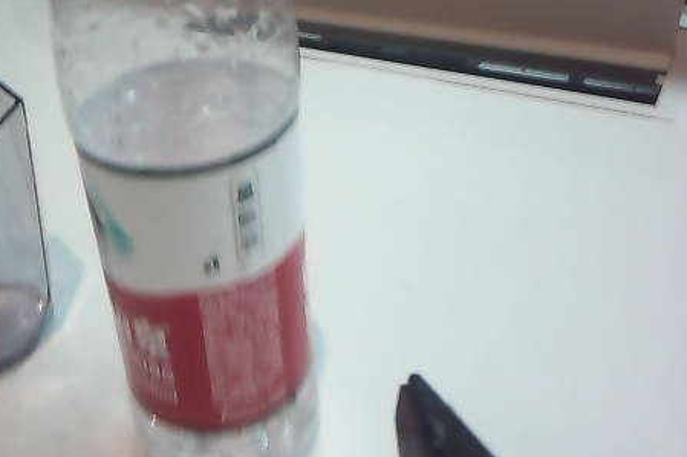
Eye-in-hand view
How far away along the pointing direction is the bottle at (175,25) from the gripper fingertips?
approximately 7.8 cm
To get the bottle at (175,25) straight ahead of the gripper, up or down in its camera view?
up
